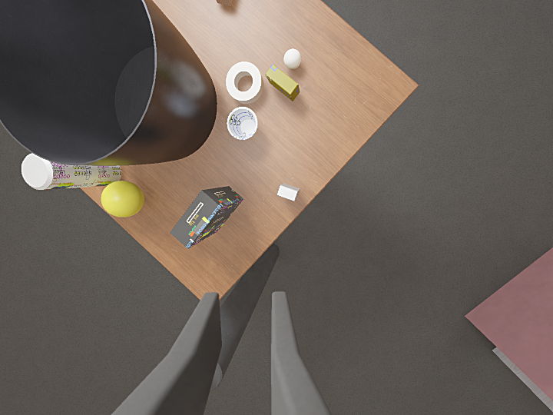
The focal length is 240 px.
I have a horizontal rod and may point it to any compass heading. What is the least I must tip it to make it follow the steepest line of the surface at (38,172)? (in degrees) 0 deg
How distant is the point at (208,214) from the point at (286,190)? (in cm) 12 centimeters
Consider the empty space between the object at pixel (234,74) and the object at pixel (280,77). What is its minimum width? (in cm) 1 centimeter
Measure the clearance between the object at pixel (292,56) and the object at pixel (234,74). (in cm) 4 centimeters
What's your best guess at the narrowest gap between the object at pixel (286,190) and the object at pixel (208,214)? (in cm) 7 centimeters
